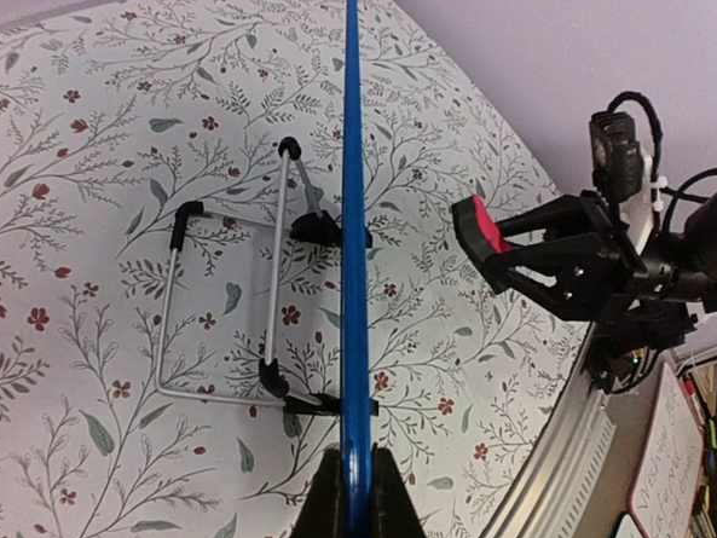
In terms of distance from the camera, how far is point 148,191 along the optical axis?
0.306 metres

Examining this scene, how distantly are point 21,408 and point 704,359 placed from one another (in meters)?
1.022

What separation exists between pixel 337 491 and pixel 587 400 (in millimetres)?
520

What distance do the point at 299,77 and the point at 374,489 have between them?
46.5 centimetres

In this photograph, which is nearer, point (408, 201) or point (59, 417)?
point (59, 417)

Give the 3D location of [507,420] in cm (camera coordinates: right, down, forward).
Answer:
(15.6, 15.9, 39.5)

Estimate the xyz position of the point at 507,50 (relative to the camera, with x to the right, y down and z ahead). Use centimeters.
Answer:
(26.8, -38.9, 63.3)

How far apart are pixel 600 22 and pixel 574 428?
0.609 meters

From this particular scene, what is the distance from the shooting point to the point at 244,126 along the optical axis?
15.01 inches

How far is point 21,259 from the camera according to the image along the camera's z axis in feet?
0.767

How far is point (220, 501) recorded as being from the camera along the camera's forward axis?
245 millimetres

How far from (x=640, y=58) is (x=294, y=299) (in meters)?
0.636

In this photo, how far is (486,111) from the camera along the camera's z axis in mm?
634

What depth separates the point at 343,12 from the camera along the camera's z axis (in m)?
0.560

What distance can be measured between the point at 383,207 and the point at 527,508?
35.8 cm

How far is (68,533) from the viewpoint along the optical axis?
0.602 ft

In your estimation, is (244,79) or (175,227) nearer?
(175,227)

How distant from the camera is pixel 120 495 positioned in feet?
0.701

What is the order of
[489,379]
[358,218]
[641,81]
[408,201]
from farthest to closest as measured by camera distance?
[641,81] > [408,201] > [489,379] > [358,218]

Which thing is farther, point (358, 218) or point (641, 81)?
point (641, 81)

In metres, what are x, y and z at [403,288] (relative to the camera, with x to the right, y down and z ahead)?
(0.043, 0.019, 0.397)

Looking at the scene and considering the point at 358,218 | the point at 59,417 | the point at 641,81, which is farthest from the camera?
the point at 641,81

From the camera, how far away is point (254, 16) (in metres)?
0.458
